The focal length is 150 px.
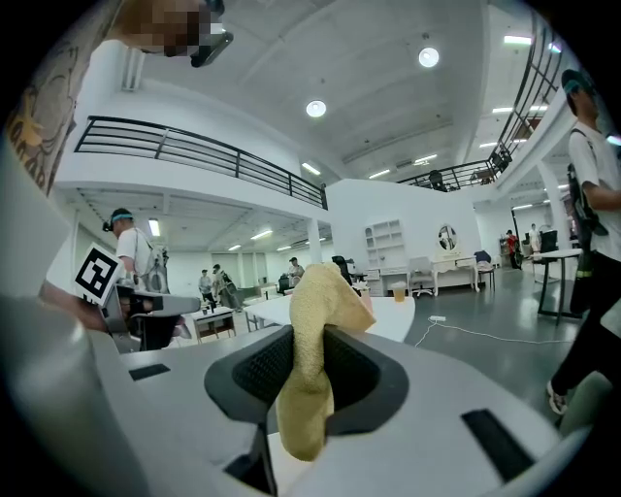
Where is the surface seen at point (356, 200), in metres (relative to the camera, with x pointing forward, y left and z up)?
(3.998, -1.330, 1.462)

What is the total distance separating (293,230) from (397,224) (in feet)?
10.81

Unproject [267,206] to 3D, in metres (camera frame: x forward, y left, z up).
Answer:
(2.776, 0.883, 0.889)

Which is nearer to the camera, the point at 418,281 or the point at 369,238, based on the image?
the point at 418,281

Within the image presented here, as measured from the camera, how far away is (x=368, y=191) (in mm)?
3796

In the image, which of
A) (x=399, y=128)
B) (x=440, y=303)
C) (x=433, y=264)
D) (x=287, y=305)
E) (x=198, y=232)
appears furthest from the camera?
(x=399, y=128)

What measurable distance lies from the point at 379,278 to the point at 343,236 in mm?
1650

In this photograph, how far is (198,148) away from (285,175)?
7.342ft

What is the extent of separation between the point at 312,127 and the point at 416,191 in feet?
14.01

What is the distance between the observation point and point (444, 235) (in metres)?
2.67

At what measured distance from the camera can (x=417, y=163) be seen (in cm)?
598.2

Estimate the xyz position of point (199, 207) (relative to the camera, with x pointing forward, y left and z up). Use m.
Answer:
(2.449, 2.272, 0.878)

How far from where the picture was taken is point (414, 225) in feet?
10.07

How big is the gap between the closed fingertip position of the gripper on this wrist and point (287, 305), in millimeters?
1090

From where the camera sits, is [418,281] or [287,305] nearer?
[287,305]

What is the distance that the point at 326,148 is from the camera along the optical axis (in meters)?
5.48

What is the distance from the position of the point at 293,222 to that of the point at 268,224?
0.82 m

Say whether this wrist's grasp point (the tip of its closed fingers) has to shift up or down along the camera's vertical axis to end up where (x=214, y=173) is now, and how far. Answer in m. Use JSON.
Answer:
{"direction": "up", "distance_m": 1.320}

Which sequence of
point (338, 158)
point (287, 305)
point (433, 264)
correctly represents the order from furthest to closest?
point (338, 158), point (433, 264), point (287, 305)

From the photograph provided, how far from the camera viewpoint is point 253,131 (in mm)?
3043

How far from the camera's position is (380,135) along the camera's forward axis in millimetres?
4891

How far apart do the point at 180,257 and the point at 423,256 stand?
7.76 m

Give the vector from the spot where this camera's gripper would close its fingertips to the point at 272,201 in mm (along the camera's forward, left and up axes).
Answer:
(2766, 806, 1075)

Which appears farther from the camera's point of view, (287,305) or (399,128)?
(399,128)

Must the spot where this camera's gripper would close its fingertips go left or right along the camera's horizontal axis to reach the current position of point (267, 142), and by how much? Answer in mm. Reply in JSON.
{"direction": "left", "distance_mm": 1209}

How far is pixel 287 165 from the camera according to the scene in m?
3.86

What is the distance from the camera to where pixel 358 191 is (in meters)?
3.97
